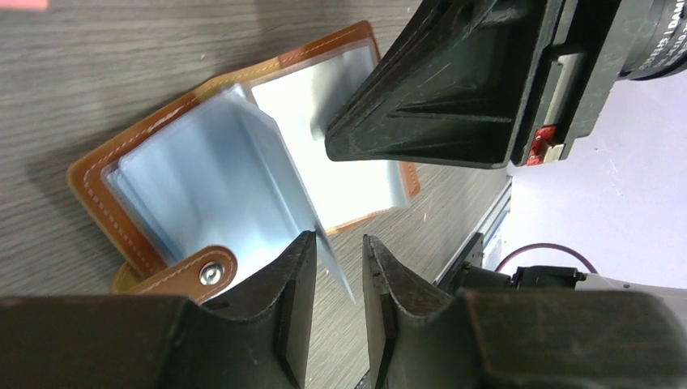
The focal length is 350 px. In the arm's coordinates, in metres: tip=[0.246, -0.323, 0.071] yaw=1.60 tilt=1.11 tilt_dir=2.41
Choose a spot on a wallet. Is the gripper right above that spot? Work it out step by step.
Wallet: pixel (165, 185)
Spot straight below the gripper: (267, 224)
Gap right in the image ≈ -0.046 m
Gap up in the image ≈ 0.023 m
Image right, in the arm's axes = (cos(yaw), sin(yaw)) = (cos(1.60), sin(1.60)) = (-0.029, 1.000)
Image up, in the arm's axes = (-sin(yaw), cos(yaw)) = (-1.000, -0.029)
Move = gap right · image right + gap up · image up = -0.046 · (-0.029, 1.000) + 0.023 · (-1.000, -0.029) = (-0.022, -0.047) m
New position = tip + move = (0.246, -0.323) + (-0.022, -0.047) = (0.224, -0.370) m
Length of the move = √((-0.022)² + (-0.047)²) = 0.052 m
Lined up (within 0.02 m)? 0.052 ≥ 0.02, so no
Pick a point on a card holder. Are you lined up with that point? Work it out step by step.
Card holder: pixel (94, 174)
Spot straight below the gripper: (267, 224)
Gap right in the image ≈ -0.071 m
Gap up in the image ≈ 0.030 m
Image right, in the arm's axes = (cos(yaw), sin(yaw)) = (cos(1.60), sin(1.60)) = (-0.029, 1.000)
Image up, in the arm's axes = (-sin(yaw), cos(yaw)) = (-1.000, -0.029)
Move = gap right · image right + gap up · image up = -0.071 · (-0.029, 1.000) + 0.030 · (-1.000, -0.029) = (-0.028, -0.072) m
New position = tip + move = (0.246, -0.323) + (-0.028, -0.072) = (0.218, -0.395) m
Length of the move = √((-0.028)² + (-0.072)²) = 0.077 m
Lined up (within 0.02 m)? 0.077 ≥ 0.02, so no
